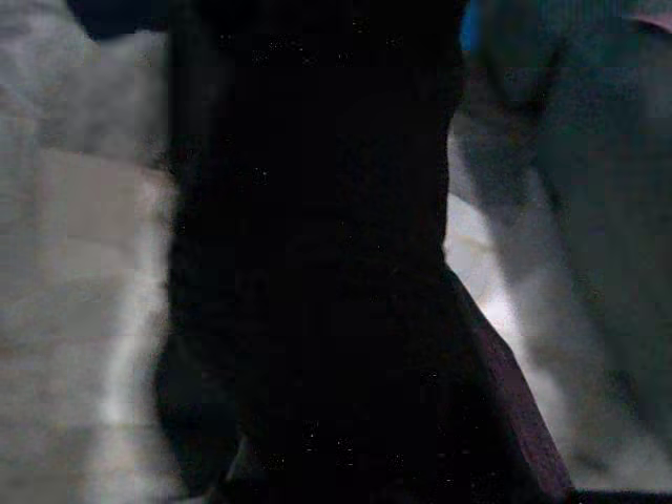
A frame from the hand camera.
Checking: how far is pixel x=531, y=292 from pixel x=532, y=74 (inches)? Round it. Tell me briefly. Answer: Best guess: 17 in.
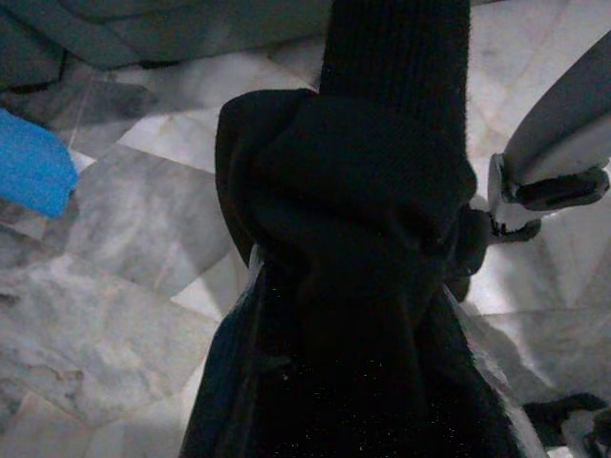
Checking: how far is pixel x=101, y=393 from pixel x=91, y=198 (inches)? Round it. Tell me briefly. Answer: Best guess: 18 in.
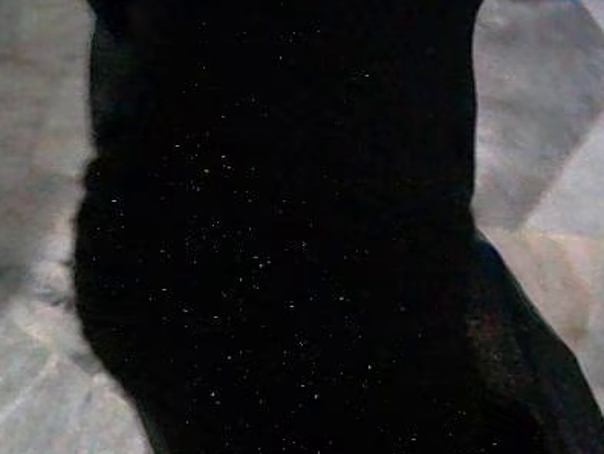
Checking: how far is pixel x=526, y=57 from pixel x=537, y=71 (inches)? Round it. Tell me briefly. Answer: Best guess: 1 in.
